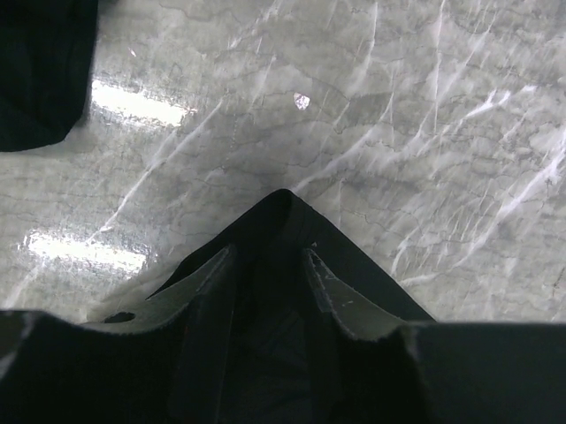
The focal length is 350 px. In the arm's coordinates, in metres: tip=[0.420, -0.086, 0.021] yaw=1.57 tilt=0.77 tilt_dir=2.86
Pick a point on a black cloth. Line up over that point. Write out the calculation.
Black cloth: at (48, 37)
Spot straight below the gripper: (265, 252)
Gap right in the image: about -0.074 m
Gap up in the image: about 0.078 m
Image right, in the arm's axes = (cos(yaw), sin(yaw)) = (cos(1.57), sin(1.57)) = (0.001, 1.000)
Image up, in the arm's axes = (-sin(yaw), cos(yaw)) = (-1.000, 0.001)
Move = gap right * image right + gap up * image up = -0.074 * (0.001, 1.000) + 0.078 * (-1.000, 0.001) = (-0.078, -0.074) m
Target = tip + move = (0.420, -0.086) + (-0.078, -0.074) = (0.342, -0.160) m
Distance to move = sqrt((-0.078)^2 + (-0.074)^2) = 0.108 m
Lined up already (within 0.02 m)? 0.108 >= 0.02, so no
